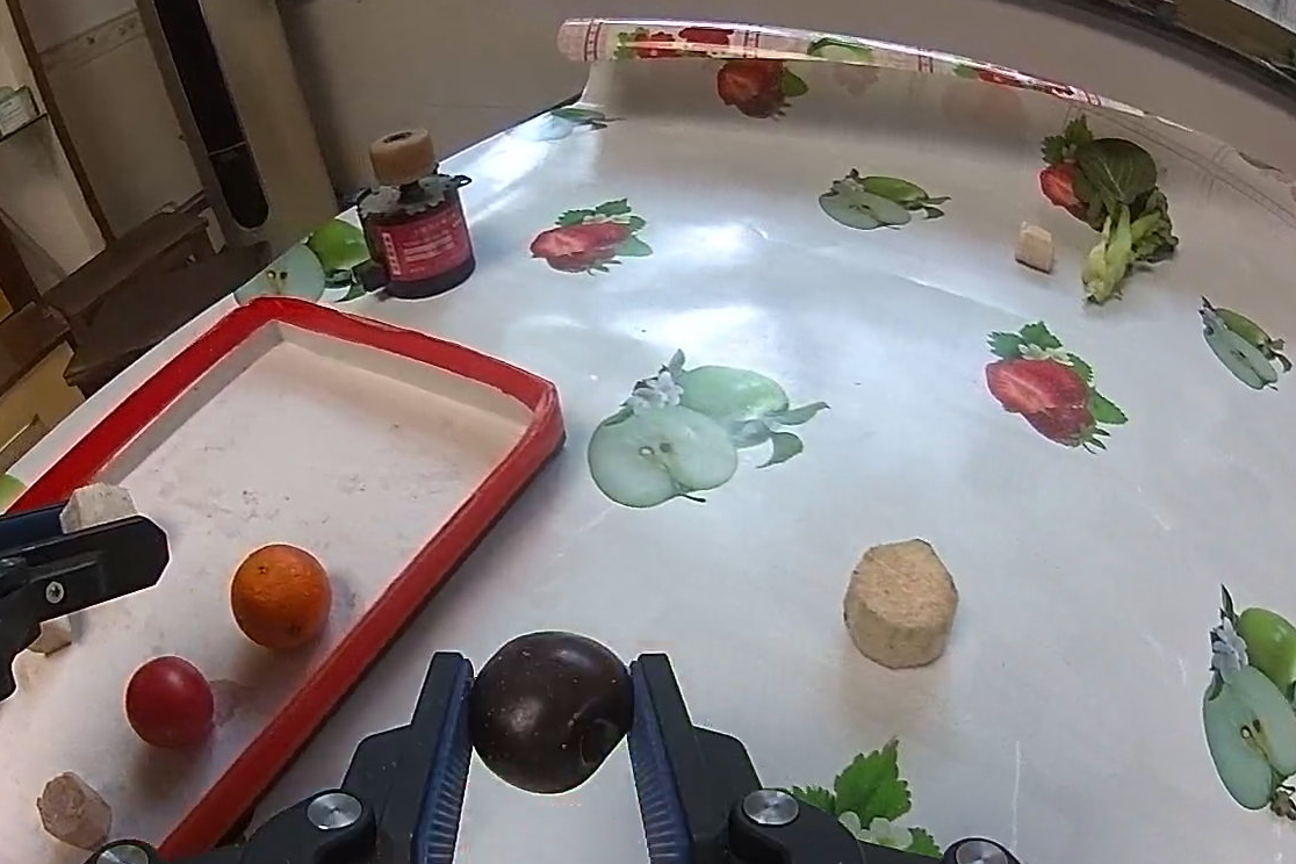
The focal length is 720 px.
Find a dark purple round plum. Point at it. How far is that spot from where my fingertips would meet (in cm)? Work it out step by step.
Where the fingertips would meet: at (550, 687), depth ~ 12.9 cm
Dark purple round plum: at (548, 705), depth ~ 10.9 cm
Forward = object depth - fingertip depth = 10.9 - 12.9 = -2.0 cm
Right of the fingertips ~ -0.1 cm
Down from the fingertips ~ -0.3 cm
Straight-line distance = sqrt(forward**2 + right**2 + down**2) = sqrt((-2.0)**2 + (-0.1)**2 + (-0.3)**2) = 2.0 cm
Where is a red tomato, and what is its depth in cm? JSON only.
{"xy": [167, 695], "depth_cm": 20.5}
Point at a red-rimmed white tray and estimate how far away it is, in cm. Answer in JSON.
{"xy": [367, 443], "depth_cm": 30.9}
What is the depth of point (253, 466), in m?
0.311
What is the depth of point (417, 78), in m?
1.648
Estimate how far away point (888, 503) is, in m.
0.247
